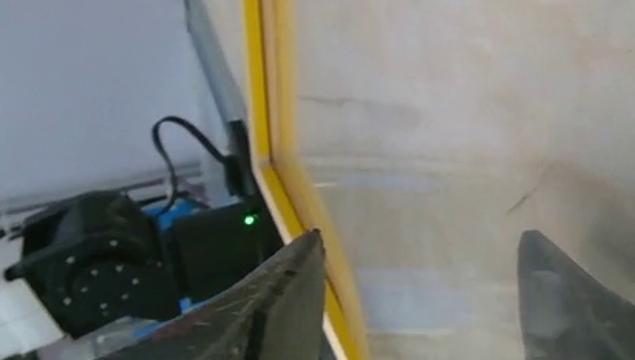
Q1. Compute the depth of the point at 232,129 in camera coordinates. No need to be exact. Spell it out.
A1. fifty-four centimetres

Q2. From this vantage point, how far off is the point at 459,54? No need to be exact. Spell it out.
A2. eighteen centimetres

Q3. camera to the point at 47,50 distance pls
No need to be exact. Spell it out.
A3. sixty-nine centimetres

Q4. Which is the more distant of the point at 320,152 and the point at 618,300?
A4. the point at 320,152

